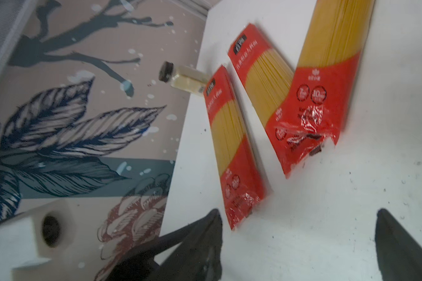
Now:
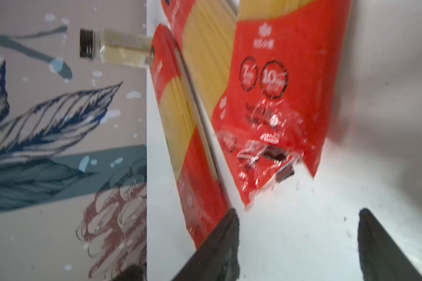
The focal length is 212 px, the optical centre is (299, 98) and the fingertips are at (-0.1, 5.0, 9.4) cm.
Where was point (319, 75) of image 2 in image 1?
[342, 94]
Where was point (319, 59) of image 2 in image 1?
[343, 87]
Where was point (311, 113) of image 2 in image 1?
[337, 111]
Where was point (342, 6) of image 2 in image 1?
[354, 65]
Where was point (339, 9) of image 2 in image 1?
[353, 66]
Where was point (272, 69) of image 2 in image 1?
[318, 90]
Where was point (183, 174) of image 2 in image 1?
[232, 165]
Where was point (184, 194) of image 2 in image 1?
[230, 180]
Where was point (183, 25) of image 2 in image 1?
[249, 67]
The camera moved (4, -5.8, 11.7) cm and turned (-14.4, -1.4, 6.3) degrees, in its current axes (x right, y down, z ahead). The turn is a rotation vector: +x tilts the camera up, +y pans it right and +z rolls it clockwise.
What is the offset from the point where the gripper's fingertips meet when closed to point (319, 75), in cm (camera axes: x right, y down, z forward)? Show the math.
Match in image 1: (342, 94)
Lens distortion: small
With the camera's turn undone = (342, 94) rotated by (14.4, 1.4, -6.3) degrees = (346, 34)
Disparity in y = 34 - 75 = -41 px
Pixels from centre = 34 - 98 = -64 px
Depth = (focal length * move down - pixels from centre * move ahead) / disparity = (212 * (-5.8) - (-64) * 11.7) / (-41) = (-1229.6 - (-748.8)) / (-41) = -480.8 / (-41) = 11.7 cm
Right of the camera = (x - centre x) * depth / focal length = (319 - 299) * 11.7 / 212 = 1.1 cm
Down from the camera = (y - centre y) * depth / focal length = (75 - 98) * 11.7 / 212 = -1.3 cm
Offset = (right, down, depth) - fingertips = (1.1, -1.3, 11.7) - (-0.1, 5.0, 9.4) = (1.2, -6.3, 2.3) cm
Would closing now pinch that exact spot? no
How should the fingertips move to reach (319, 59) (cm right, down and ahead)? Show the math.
Match in image 1: (343, 87)
Lens distortion: small
With the camera's turn undone = (343, 87) rotated by (14.4, 1.4, -6.3) degrees = (346, 26)
Disparity in y = 26 - 59 = -33 px
Pixels from centre = 26 - 98 = -72 px
Depth = (focal length * move down - pixels from centre * move ahead) / disparity = (212 * (-5.8) - (-72) * 11.7) / (-33) = (-1229.6 - (-842.4)) / (-33) = -387.2 / (-33) = 11.7 cm
Right of the camera: about 1.1 cm
Down from the camera: about -2.0 cm
Offset = (right, down, depth) - fingertips = (1.1, -2.0, 11.7) - (-0.1, 5.0, 9.4) = (1.2, -7.0, 2.3) cm
Would closing now pinch that exact spot? no
